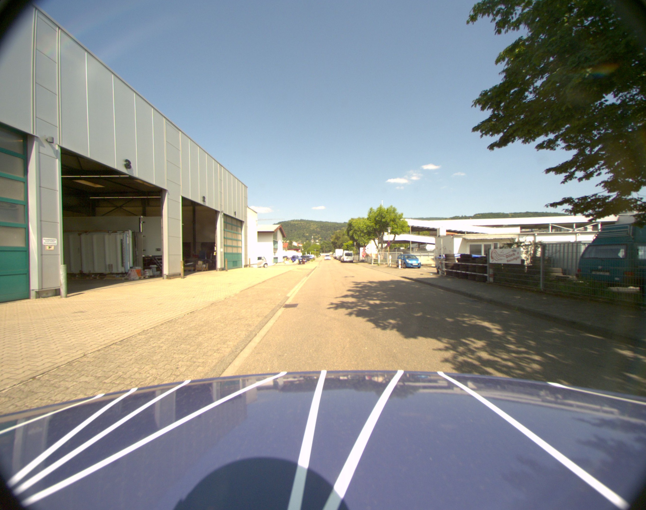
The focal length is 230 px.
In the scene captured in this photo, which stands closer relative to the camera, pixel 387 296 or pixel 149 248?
pixel 387 296

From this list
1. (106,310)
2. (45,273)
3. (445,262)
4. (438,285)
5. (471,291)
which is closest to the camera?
(106,310)

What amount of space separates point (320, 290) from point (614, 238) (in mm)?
11328

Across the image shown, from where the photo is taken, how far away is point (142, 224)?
46.5ft

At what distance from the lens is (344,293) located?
9.42 metres

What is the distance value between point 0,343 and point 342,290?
8.95 meters

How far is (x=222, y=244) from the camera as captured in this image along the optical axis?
59.7ft

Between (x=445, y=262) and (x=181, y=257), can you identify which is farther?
(x=445, y=262)

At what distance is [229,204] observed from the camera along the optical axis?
19.5 m

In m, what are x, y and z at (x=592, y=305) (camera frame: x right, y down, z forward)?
(7.25, 1.29, 6.13)

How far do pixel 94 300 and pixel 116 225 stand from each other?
933 centimetres

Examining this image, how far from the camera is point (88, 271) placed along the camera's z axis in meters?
12.3

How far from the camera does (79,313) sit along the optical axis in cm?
588

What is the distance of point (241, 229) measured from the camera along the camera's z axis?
75.1 ft

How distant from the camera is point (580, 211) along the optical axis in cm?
664

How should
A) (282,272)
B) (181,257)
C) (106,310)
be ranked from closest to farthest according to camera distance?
(106,310), (181,257), (282,272)

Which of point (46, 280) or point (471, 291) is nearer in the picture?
point (46, 280)

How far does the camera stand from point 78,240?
12198 millimetres

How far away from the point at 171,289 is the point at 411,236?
4216cm

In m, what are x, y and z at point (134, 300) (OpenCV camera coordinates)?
(-6.39, 1.44, 7.66)

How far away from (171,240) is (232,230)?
28.3ft

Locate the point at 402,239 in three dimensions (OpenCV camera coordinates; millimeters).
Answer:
(15456, -3598, 44641)

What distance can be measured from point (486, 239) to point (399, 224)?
1744 cm
